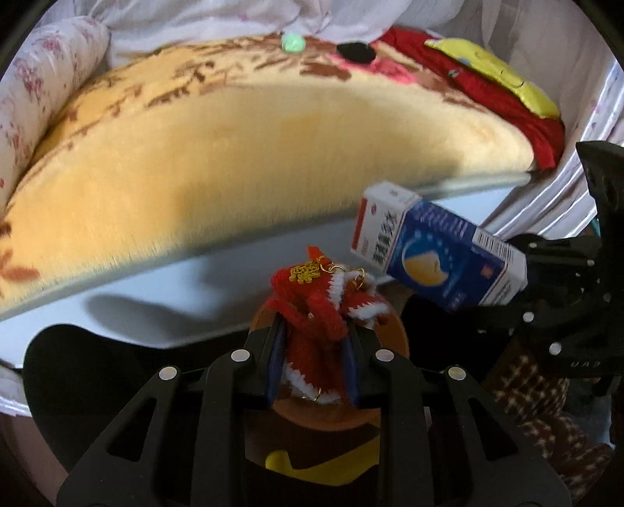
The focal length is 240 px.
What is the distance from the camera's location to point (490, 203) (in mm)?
452

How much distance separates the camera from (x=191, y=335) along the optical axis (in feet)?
1.438

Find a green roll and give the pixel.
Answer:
(292,40)

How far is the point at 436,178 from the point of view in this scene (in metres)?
0.214

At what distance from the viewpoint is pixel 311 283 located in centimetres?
10.0

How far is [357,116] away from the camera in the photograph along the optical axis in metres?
0.179

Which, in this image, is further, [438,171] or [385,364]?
[438,171]

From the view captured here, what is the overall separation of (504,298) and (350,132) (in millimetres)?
160

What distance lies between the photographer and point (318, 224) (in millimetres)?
209

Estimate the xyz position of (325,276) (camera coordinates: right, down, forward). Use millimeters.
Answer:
(5, 10, 102)

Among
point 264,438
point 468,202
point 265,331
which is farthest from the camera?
point 264,438

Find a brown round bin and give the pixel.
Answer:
(393, 331)

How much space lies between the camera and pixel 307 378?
89 millimetres

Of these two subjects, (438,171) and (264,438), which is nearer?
(438,171)

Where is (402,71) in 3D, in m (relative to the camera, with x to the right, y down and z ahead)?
(0.206, -0.426, 0.412)

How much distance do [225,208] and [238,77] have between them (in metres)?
0.264

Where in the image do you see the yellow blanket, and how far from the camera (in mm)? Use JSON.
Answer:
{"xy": [253, 148], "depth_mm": 150}

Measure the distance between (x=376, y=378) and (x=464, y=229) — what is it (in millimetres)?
100

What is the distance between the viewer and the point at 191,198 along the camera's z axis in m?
0.140

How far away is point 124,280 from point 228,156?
0.641ft

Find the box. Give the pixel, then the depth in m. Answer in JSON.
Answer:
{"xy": [436, 257], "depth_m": 0.127}
